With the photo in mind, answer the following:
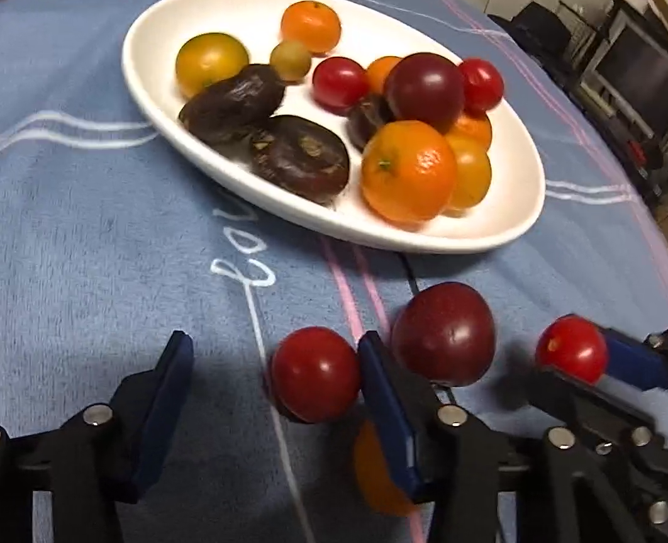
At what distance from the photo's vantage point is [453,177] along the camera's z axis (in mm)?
152

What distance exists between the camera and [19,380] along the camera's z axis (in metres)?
0.09

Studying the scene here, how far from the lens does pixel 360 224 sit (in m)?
0.12

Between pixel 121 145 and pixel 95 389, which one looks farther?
pixel 121 145

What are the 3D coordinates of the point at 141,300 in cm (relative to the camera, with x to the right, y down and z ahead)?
(-6.4, 1.1, 11.9)

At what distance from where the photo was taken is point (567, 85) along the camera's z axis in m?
0.86

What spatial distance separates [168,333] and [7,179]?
0.10m

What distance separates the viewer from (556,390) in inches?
4.39

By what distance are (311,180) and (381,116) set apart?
0.211 feet

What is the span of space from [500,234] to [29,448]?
173mm

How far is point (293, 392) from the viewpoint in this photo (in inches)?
4.05

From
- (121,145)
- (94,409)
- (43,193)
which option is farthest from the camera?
(121,145)

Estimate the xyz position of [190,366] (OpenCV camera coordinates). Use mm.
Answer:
(-42, 29, 107)

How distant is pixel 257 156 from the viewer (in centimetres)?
14.0

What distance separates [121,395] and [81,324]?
44 mm

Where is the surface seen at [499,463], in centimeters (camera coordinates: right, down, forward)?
(3.7, 4.2, 7.1)

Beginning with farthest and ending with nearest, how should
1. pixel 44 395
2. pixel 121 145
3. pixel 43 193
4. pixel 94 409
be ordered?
pixel 121 145 → pixel 43 193 → pixel 44 395 → pixel 94 409

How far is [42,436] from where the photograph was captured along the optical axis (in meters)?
0.06

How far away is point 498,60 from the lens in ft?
1.32

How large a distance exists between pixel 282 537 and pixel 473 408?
0.09 metres

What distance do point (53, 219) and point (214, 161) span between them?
7.0 cm

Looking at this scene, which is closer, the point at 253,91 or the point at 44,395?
the point at 44,395

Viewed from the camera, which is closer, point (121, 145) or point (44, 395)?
point (44, 395)
